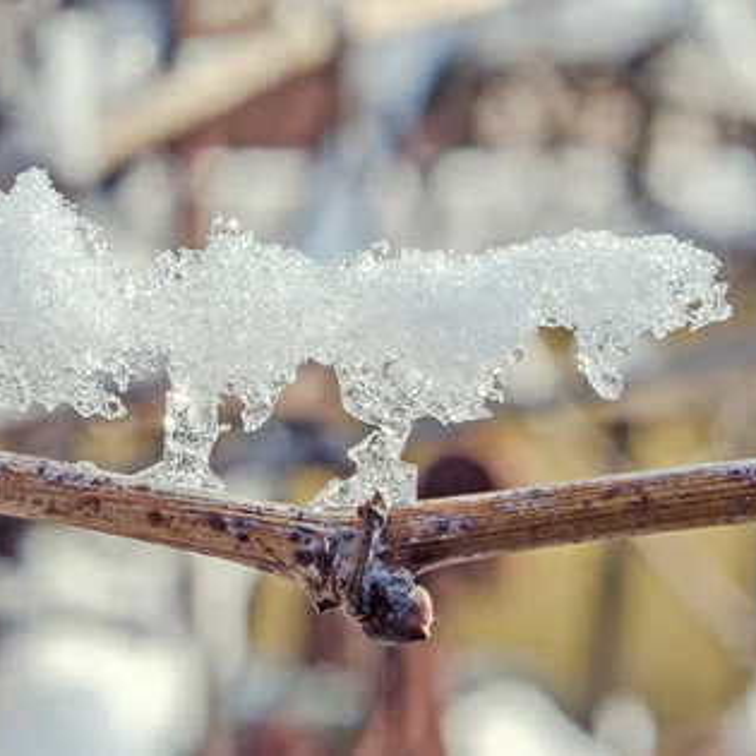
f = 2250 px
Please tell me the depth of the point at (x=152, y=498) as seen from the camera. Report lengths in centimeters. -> 27.4 centimeters
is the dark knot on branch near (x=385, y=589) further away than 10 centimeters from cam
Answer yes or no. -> yes
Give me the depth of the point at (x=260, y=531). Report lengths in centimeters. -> 27.3 centimeters
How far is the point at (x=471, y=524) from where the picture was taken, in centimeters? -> 27.1 centimeters
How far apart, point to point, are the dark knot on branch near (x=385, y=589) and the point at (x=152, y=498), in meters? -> 0.030 meters
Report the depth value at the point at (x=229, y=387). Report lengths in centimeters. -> 28.0 centimeters
